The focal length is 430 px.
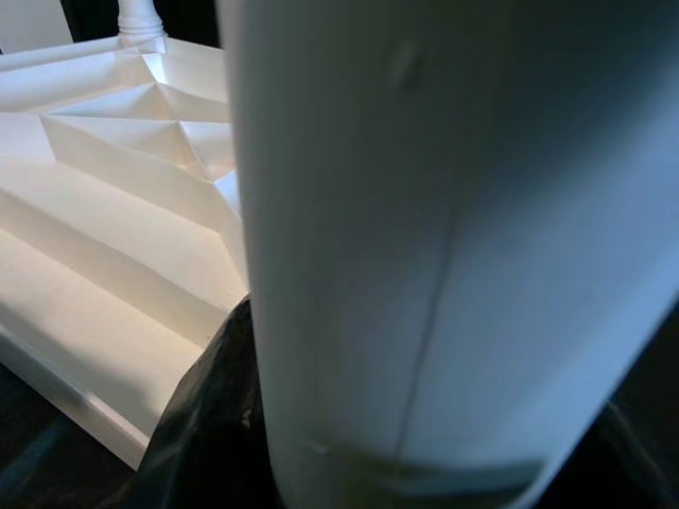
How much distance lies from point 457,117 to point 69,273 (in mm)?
215

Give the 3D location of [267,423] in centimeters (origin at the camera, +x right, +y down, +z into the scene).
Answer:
(-1.0, 2.5, 6.1)

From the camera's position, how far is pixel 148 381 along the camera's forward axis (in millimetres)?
156

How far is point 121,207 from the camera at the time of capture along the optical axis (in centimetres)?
22.4

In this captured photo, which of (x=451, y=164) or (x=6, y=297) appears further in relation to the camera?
(x=6, y=297)

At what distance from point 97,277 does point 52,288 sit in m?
0.018

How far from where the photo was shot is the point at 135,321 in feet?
0.595

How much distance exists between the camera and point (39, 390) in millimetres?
162

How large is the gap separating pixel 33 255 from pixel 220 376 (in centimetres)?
19.7

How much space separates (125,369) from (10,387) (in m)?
0.048

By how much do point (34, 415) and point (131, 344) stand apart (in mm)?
39

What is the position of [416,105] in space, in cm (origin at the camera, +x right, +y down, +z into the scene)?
(0.7, -1.4, 4.1)

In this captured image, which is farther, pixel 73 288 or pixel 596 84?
pixel 73 288

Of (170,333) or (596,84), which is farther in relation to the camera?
(170,333)

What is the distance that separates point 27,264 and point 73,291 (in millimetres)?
32

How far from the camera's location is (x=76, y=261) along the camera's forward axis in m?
0.205

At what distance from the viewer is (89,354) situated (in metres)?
0.166

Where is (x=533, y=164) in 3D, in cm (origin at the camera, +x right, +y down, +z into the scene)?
(1.9, -0.9, 4.3)

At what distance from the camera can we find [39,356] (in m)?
0.160

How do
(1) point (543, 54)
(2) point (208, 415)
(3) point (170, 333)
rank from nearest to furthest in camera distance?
(1) point (543, 54) → (2) point (208, 415) → (3) point (170, 333)

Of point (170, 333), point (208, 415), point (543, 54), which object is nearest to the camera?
point (543, 54)

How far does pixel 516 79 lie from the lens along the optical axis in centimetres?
3.9

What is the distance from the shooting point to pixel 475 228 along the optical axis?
45mm
